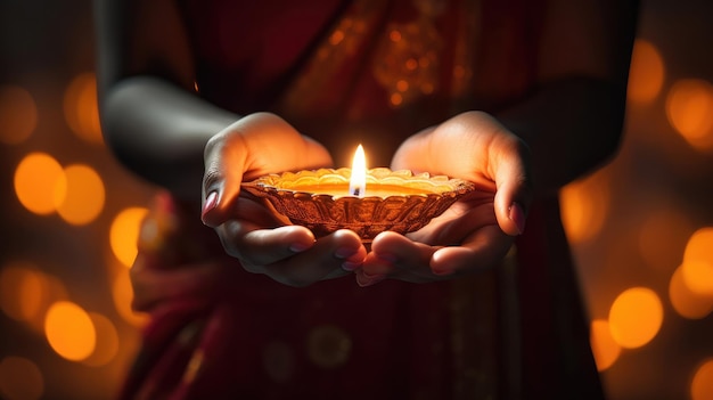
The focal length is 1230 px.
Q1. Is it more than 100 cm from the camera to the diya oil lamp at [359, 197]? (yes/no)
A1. No

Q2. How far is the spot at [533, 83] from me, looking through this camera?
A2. It's about 96.2 cm away.

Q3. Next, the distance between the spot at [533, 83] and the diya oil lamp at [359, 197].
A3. I get 28.7 cm.

